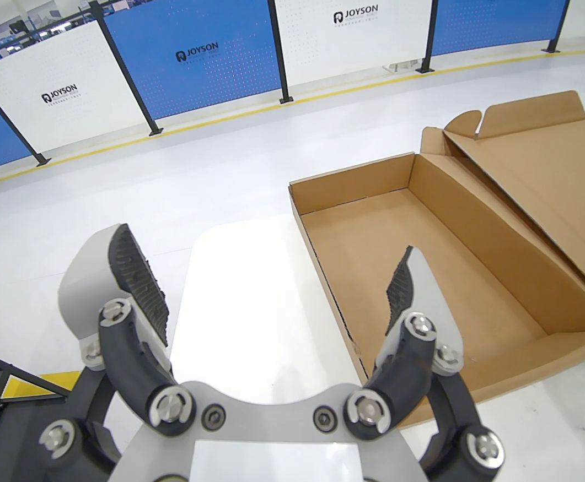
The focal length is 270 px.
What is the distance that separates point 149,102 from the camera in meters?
2.32

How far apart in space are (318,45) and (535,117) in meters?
2.41

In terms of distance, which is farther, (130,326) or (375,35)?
(375,35)

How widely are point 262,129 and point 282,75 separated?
688mm

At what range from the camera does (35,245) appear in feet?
4.98

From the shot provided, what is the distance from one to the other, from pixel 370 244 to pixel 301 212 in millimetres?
118

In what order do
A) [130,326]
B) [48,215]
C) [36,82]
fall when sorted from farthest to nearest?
[36,82], [48,215], [130,326]

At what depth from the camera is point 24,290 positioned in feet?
4.20

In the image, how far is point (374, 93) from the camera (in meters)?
2.35

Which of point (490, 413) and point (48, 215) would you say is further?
point (48, 215)

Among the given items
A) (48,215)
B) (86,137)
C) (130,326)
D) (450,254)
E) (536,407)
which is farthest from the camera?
(86,137)

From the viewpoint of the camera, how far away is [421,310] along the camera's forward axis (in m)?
0.10

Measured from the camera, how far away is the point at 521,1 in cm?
221.1

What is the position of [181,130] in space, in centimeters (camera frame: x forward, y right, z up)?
(237.5, -105.8, 105.9)

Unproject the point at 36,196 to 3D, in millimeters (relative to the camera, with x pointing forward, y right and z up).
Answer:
(1928, -2157, 369)

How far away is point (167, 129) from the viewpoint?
2435 mm

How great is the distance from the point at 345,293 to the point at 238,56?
262.8 centimetres

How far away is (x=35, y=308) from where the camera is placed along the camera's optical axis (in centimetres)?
119.5

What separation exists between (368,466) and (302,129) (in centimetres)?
221.3

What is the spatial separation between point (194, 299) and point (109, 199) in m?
1.87

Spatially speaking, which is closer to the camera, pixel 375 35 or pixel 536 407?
pixel 536 407

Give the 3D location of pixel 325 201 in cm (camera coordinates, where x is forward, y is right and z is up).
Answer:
(43.1, 5.2, 6.4)

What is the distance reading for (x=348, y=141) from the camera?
185.6 cm
